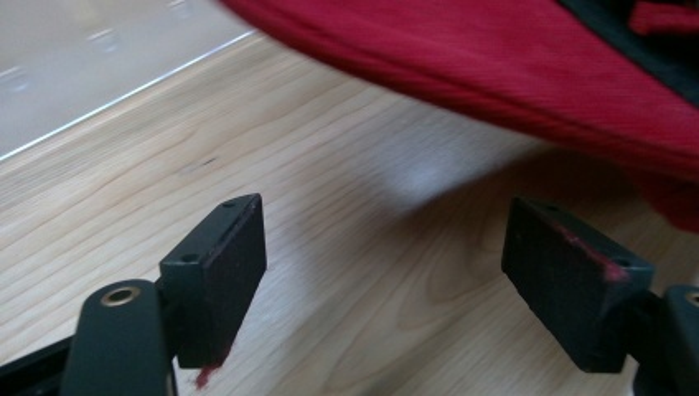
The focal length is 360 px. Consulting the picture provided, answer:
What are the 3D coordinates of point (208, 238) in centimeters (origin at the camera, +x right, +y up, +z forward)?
(-3.0, -0.9, 7.6)

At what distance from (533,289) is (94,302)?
0.096 m

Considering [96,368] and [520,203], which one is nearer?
[96,368]

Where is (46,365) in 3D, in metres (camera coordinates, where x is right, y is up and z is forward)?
(-0.052, -0.028, 0.061)

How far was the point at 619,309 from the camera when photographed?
0.069 metres

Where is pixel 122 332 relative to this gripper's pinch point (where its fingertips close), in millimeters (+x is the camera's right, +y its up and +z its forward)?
(-45, -13, -58)

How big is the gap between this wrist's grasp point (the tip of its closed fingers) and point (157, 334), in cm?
7.1

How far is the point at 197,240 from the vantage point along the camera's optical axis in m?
0.075

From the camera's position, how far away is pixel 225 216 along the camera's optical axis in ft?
0.286

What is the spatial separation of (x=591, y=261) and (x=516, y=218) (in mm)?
30

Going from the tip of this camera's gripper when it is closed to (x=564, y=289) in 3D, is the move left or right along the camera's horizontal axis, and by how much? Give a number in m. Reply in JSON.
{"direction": "right", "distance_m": 0.039}

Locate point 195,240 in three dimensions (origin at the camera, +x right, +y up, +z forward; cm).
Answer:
(-3.3, -0.9, 7.5)

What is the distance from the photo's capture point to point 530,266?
9.3 cm

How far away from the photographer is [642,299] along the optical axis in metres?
0.069

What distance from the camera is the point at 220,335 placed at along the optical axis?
0.075m

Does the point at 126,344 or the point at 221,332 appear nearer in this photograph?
the point at 126,344

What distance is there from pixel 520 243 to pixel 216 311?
79mm

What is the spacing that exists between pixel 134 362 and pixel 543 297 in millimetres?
86

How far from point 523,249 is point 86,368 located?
0.096 meters

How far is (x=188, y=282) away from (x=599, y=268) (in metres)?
0.080

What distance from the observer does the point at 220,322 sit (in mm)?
75

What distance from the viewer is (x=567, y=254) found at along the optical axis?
7.9 cm

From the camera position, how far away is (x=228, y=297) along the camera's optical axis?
0.078m

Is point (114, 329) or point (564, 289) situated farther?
point (564, 289)
